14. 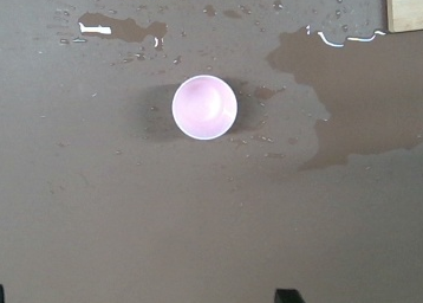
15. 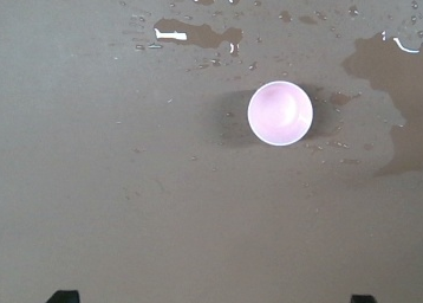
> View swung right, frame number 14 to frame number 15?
no
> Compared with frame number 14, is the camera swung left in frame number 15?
yes
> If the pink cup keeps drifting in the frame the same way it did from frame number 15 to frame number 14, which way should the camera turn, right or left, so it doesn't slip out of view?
left
